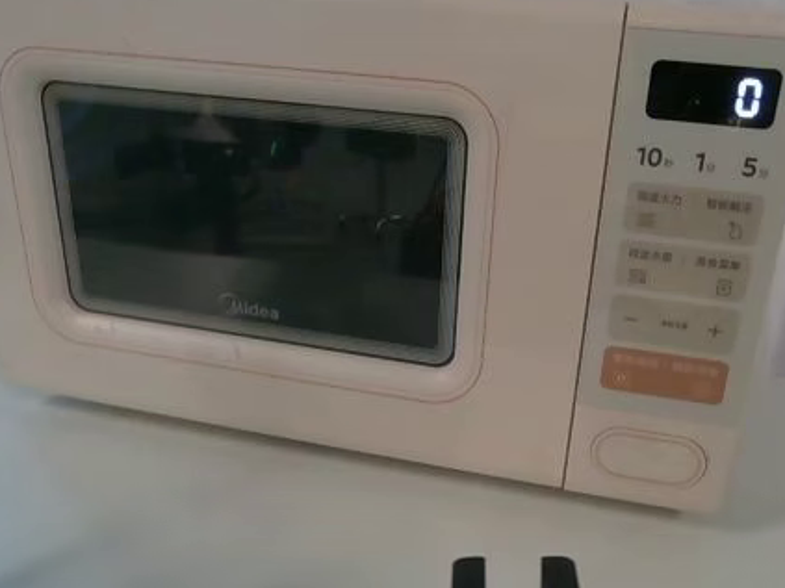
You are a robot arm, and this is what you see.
* **the button at x=624, y=453 len:** 5.7cm
* **the button at x=624, y=453 or the display at x=687, y=91 farther away:** the button
* **the display at x=687, y=91 width, estimated:** 2.3cm
* **the display at x=687, y=91 overall length:** 5.3cm
